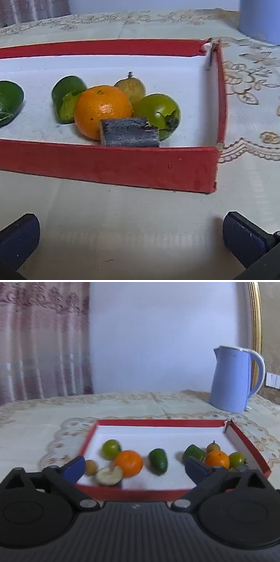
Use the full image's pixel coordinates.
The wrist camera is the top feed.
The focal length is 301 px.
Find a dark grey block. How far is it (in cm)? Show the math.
Position in the image: (131, 132)
Edges: (100, 132), (159, 132)
Span in the image = 159 − 100 = 59 px
Physical span ≈ 3.5 cm
Depth = focal length × physical span ÷ span in the image = 301 × 3.5 ÷ 59 = 17.9 cm
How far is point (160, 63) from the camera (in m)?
0.322
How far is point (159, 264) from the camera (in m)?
0.141
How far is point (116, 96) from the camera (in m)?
0.217
